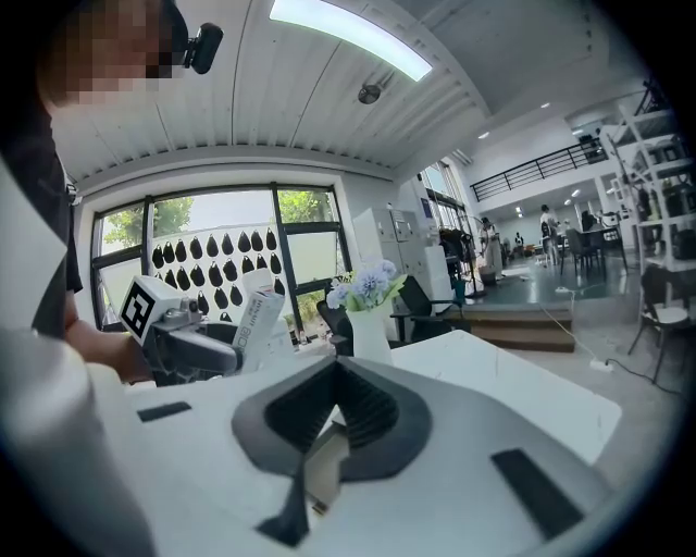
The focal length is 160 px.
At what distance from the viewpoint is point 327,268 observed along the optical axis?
2.435 meters

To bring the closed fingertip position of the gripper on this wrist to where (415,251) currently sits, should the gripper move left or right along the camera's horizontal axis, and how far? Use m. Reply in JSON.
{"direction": "right", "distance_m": 1.050}

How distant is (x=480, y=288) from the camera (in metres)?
2.639

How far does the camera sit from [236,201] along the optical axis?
1.858 meters

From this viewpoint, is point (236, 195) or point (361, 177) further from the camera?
point (361, 177)

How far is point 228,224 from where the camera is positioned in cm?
180.1

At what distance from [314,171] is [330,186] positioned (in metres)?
0.466

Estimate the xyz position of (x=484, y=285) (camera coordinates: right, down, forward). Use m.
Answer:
(2.943, 0.173, 2.765)

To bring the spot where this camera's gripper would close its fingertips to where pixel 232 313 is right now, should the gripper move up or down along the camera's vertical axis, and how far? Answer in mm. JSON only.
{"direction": "down", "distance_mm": 389}

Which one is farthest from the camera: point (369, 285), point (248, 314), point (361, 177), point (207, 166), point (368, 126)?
point (361, 177)

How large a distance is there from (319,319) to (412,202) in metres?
2.897

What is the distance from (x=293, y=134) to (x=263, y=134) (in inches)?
14.01

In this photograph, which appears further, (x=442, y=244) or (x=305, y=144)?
(x=442, y=244)

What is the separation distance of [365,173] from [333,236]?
4.077ft

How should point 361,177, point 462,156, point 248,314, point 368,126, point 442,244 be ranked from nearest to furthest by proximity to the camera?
point 248,314
point 368,126
point 361,177
point 442,244
point 462,156

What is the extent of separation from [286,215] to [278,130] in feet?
3.638

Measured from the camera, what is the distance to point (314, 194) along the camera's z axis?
2.411m

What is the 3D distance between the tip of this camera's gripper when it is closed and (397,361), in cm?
59.5

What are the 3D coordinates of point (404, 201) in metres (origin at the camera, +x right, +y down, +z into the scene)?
(1.218, -1.474, 2.936)

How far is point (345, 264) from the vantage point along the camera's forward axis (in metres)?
2.538

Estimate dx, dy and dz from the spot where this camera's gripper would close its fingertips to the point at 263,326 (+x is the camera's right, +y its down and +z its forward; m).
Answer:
(-0.083, 0.005, 0.070)

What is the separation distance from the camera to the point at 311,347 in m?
1.873

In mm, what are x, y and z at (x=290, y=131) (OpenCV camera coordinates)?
(-606, -1750, 1539)

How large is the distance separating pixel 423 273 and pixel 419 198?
2.038 m

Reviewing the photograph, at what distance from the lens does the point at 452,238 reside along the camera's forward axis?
316.4 cm

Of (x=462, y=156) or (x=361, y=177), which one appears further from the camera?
(x=462, y=156)

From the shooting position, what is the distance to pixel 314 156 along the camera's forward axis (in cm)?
198.4
